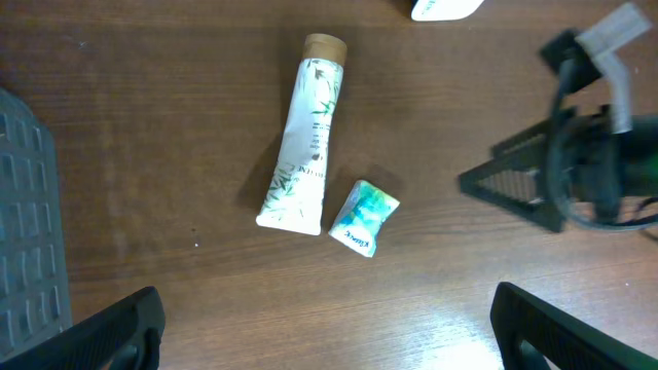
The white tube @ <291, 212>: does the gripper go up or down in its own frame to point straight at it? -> down
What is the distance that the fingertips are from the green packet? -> approximately 27.3 cm
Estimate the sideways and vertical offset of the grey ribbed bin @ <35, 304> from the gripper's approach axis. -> left: 22.7 cm and down: 12.3 cm
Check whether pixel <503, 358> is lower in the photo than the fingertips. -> yes
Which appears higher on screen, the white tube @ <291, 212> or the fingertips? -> the white tube @ <291, 212>
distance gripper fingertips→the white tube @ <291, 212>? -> approximately 26.2 cm
